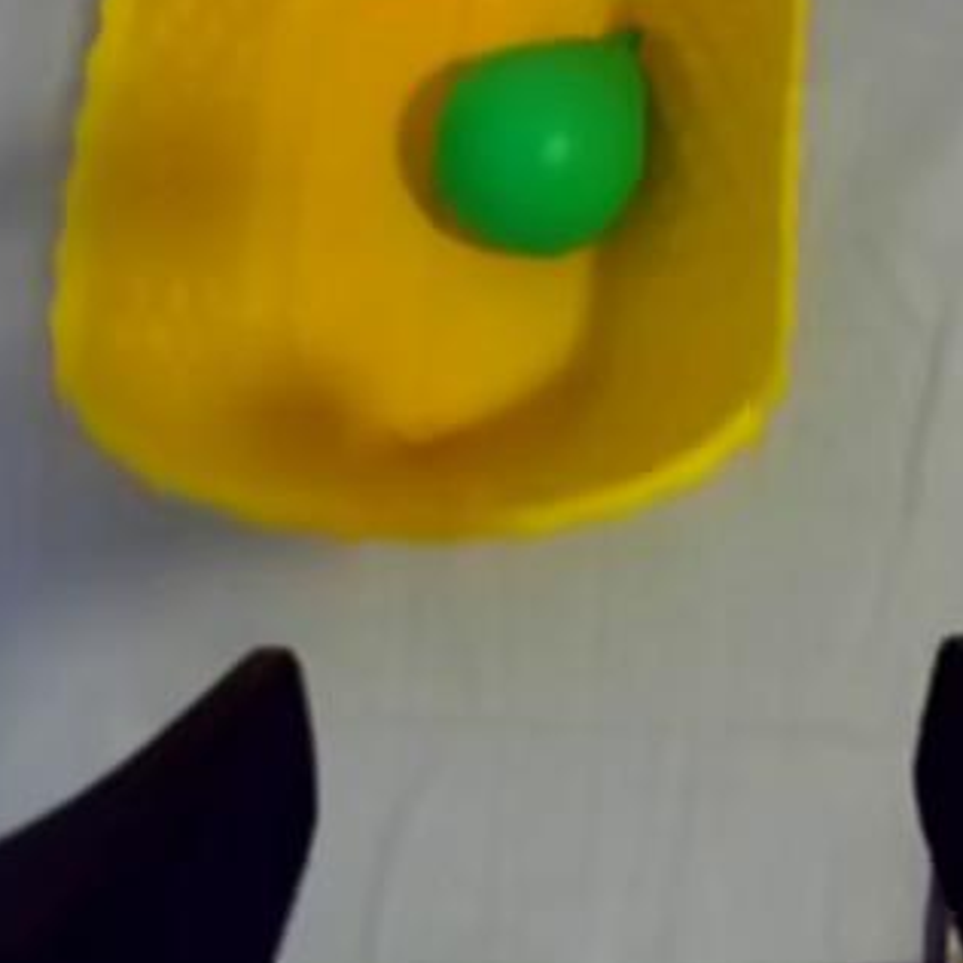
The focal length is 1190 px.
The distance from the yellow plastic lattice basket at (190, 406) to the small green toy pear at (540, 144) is 128 mm.
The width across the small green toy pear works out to 67 mm.
